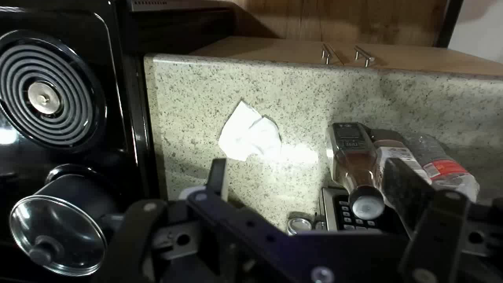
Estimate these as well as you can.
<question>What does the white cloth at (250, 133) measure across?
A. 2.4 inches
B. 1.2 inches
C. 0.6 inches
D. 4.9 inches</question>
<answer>D</answer>
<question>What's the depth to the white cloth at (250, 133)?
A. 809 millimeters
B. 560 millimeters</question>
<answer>B</answer>
